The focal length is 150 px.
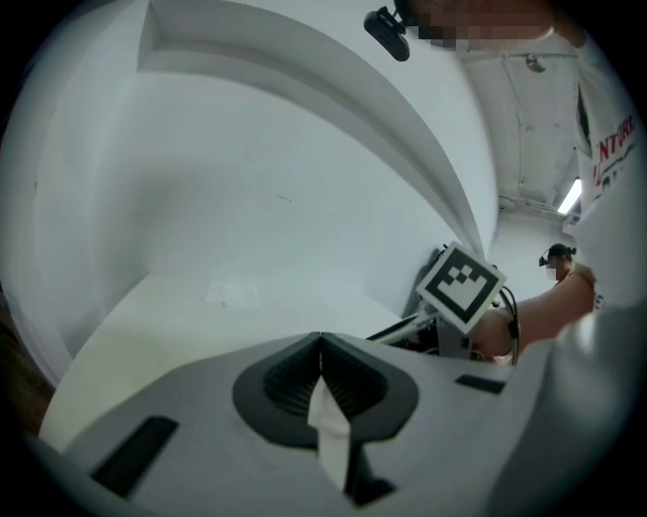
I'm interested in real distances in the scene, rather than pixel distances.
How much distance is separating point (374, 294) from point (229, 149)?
80.4cm

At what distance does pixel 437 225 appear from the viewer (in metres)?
0.900

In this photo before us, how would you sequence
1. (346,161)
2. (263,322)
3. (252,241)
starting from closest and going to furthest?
(263,322)
(252,241)
(346,161)

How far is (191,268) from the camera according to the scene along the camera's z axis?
1.093ft

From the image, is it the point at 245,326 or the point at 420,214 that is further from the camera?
the point at 420,214

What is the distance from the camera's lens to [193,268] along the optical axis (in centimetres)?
33.6

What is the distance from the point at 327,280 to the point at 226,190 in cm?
43.1

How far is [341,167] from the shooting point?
458 millimetres

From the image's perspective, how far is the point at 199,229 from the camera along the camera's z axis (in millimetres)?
322

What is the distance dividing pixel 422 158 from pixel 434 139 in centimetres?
16.9

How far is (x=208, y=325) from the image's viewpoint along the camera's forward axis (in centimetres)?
23.4

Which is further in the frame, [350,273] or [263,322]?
[350,273]

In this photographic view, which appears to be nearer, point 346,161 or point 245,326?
point 245,326

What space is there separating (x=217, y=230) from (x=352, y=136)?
0.522 metres

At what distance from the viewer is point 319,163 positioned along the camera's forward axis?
421 millimetres

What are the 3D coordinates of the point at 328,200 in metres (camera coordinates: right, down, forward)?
(0.015, -0.189, 0.472)

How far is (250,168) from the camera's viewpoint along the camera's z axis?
13.34 inches

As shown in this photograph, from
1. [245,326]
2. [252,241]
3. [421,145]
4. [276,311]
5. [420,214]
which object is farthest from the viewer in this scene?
[420,214]

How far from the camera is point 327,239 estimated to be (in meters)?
0.513

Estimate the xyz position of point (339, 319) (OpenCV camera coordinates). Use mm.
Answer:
(44, 170, 405)

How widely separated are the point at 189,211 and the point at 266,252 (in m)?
0.234

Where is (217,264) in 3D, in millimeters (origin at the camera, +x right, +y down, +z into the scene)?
(-288, 15, 367)

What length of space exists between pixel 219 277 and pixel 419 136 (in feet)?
2.924
